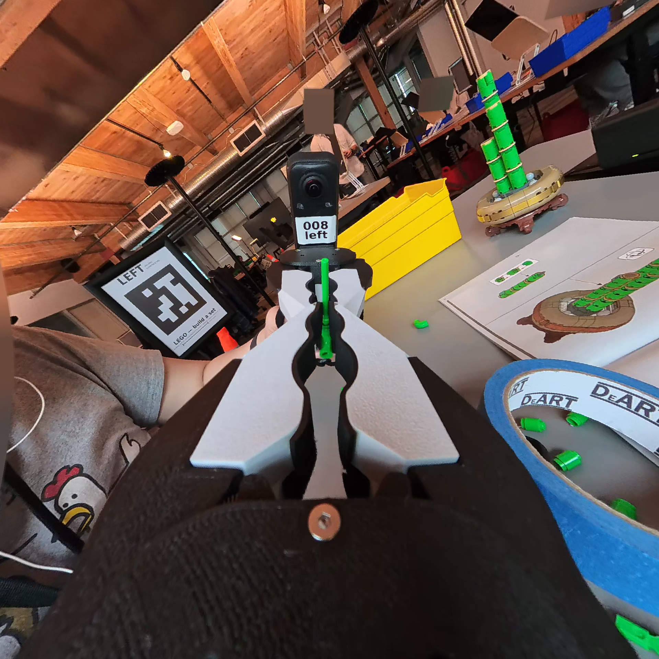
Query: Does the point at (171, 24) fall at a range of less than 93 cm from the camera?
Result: nope
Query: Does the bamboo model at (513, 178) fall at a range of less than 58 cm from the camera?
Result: yep
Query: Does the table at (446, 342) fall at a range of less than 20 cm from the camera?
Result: nope
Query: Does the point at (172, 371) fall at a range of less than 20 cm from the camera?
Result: nope
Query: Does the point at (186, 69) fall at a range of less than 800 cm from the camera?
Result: yep
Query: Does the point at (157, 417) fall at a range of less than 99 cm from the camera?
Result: yep
